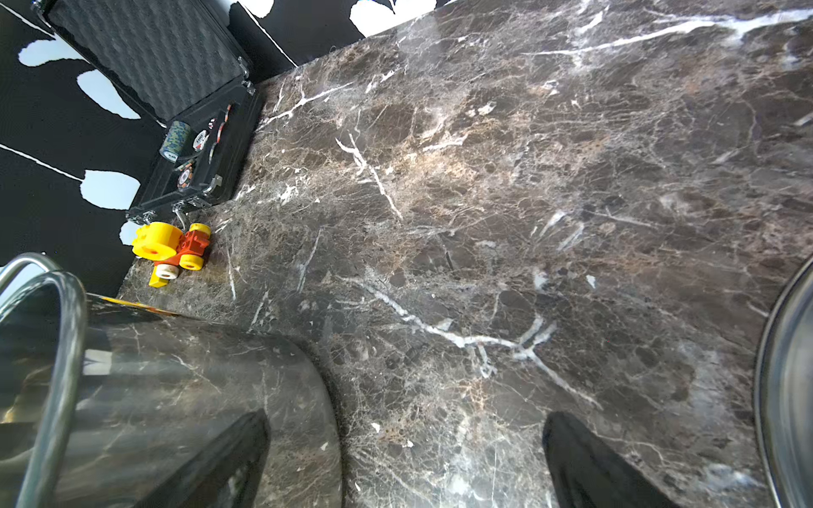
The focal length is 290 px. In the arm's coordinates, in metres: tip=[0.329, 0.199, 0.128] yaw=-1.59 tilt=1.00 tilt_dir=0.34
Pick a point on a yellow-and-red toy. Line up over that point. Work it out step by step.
Yellow-and-red toy: at (170, 247)
Where the gripper would land: (488, 415)
Error right in the image: about -0.400 m
Error up in the image: about 0.185 m
Image right, in the arm's axes = (cos(yaw), sin(yaw)) = (cos(-1.59), sin(-1.59)) = (-0.019, -1.000)
Image up, in the arm's axes = (-sin(yaw), cos(yaw)) = (1.000, -0.019)
Move = error right * image right + error up * image up = -0.400 * (-0.019, -1.000) + 0.185 * (1.000, -0.019) = (0.193, 0.396) m
Target = tip + move = (0.329, 0.199) + (0.193, 0.396) = (0.522, 0.595) m
Length of the move = sqrt(0.193^2 + 0.396^2) = 0.441 m
Already lined up (within 0.02 m)? 0.441 >= 0.02, so no
